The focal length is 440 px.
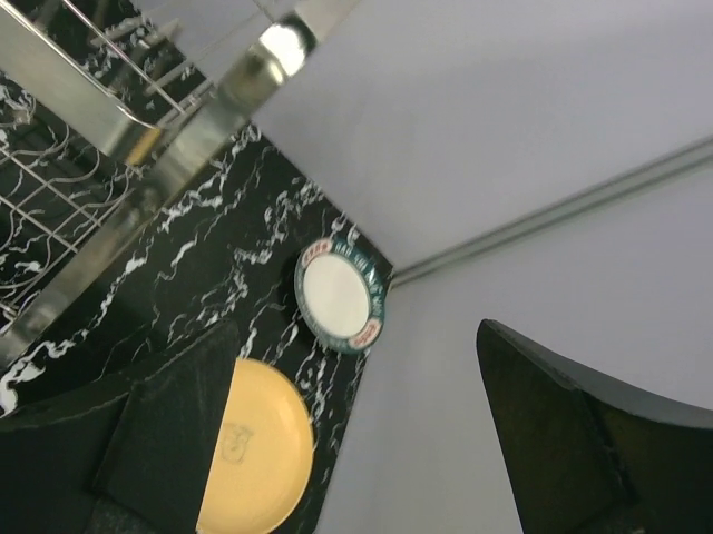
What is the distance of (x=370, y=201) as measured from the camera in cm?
81.1

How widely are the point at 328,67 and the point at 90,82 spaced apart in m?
0.538

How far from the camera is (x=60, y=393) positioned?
1.407 ft

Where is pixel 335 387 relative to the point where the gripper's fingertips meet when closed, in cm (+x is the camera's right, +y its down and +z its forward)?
(-3.7, 16.3, 53.6)

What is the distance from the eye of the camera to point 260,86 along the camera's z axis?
0.630 feet

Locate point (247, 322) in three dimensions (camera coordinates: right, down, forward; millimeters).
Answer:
(-158, 70, 610)

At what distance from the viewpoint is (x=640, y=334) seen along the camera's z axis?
48.5cm

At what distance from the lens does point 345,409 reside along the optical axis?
68.5 centimetres

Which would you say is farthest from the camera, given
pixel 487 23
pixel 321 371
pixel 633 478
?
pixel 321 371

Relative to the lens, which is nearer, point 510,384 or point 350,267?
point 510,384

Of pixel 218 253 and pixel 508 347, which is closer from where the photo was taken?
pixel 508 347

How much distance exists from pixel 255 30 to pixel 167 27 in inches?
5.88

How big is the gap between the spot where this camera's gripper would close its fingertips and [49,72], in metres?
0.151

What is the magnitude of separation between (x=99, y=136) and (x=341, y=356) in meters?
0.576

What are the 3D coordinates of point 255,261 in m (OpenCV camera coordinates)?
(-0.157, -0.015, 0.653)

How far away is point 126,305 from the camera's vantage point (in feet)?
1.643

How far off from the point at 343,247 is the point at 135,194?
536 millimetres

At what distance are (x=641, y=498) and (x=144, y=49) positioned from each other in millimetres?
762

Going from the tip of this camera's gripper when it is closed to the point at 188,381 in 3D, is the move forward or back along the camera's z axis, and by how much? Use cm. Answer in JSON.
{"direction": "back", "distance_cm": 4.3}

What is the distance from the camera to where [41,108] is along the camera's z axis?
0.503 meters

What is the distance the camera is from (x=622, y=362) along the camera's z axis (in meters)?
0.479

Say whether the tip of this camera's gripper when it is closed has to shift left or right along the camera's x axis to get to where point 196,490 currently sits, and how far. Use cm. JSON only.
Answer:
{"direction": "left", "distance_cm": 4.0}

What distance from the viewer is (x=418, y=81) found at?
623mm

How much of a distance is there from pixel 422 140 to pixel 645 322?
400mm

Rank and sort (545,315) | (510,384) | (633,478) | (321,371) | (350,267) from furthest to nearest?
(350,267) > (321,371) > (545,315) > (510,384) > (633,478)

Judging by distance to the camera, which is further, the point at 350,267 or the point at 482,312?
the point at 350,267

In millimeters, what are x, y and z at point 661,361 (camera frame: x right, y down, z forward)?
(314, 93, 451)
